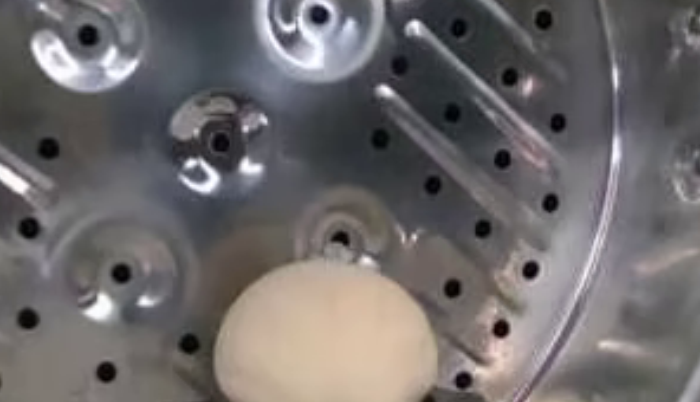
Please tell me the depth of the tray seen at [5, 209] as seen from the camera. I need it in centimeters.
22.4 centimeters

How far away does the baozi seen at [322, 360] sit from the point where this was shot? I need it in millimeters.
224 millimeters

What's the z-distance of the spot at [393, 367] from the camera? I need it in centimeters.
22.7 centimeters

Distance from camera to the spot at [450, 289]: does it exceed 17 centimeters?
Yes

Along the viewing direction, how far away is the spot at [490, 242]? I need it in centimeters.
26.3 centimeters

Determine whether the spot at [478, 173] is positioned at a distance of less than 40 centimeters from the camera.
Yes

